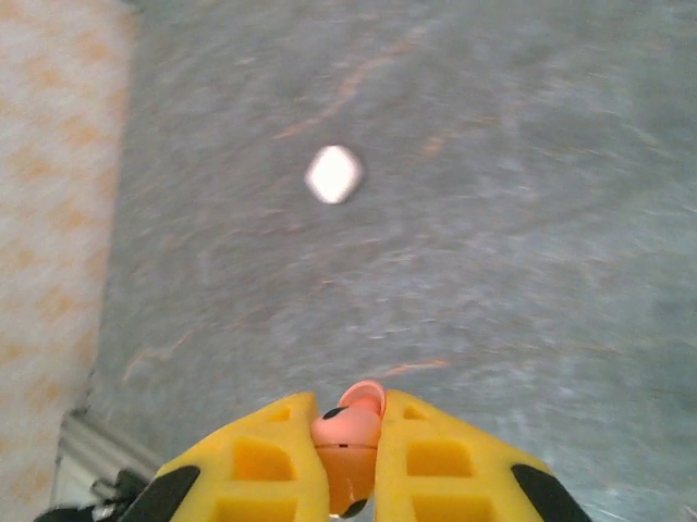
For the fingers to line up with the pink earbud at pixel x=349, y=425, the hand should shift 1 mm to the left.
